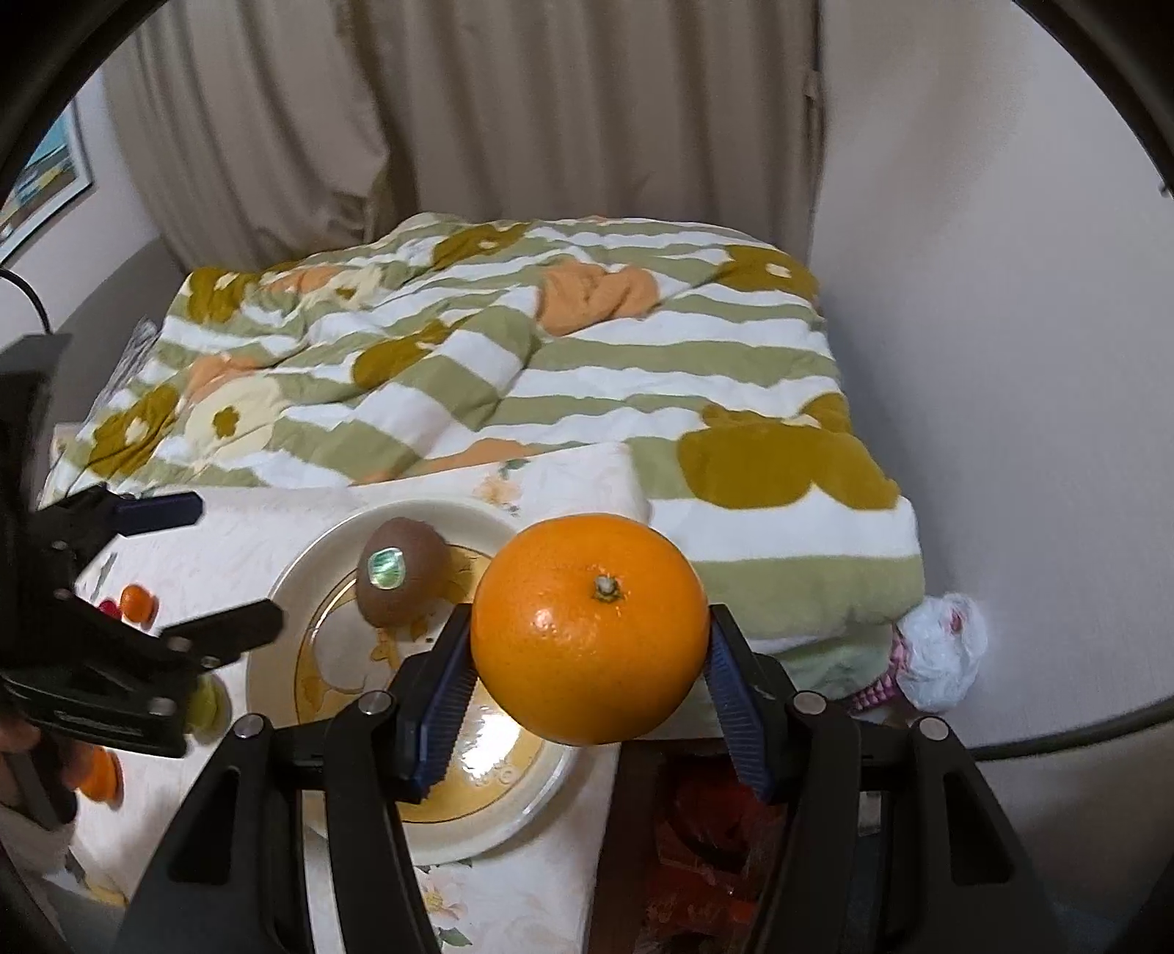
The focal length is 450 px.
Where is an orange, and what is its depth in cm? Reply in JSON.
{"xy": [588, 637], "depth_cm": 8.5}
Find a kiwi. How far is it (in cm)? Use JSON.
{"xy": [405, 564], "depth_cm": 21.2}
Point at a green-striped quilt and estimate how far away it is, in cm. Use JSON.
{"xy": [409, 352], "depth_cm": 64.3}
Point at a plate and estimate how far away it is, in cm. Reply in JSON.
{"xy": [328, 657], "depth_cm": 22.3}
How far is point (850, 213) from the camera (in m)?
0.69
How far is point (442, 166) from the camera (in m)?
0.95
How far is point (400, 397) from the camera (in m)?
0.53
